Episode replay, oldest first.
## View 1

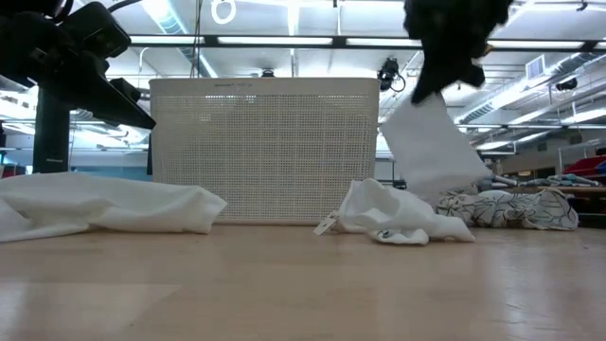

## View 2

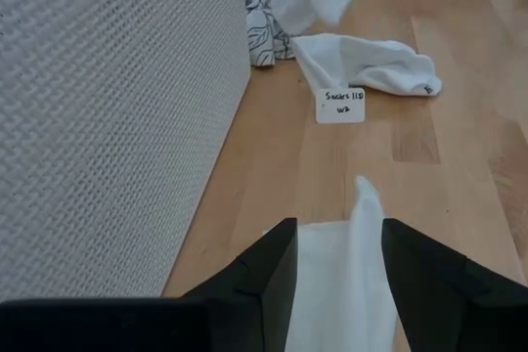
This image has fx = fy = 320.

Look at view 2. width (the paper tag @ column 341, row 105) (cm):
3.3
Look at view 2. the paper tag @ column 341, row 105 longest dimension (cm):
4.8
